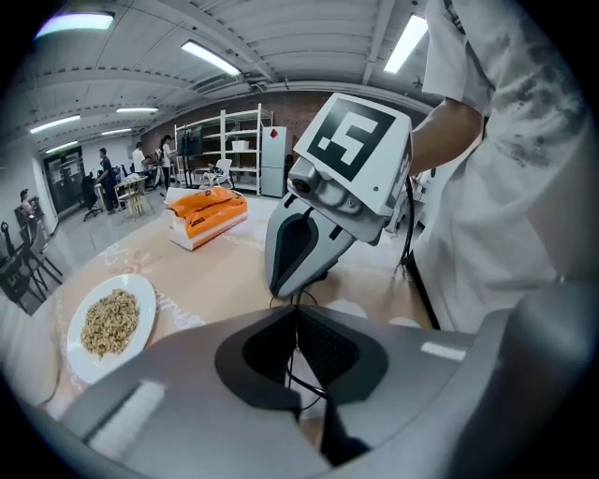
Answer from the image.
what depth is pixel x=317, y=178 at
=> 111 mm, roughly.
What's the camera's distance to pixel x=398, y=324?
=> Looks like 132 mm.
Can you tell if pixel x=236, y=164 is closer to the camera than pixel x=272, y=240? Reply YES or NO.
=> NO
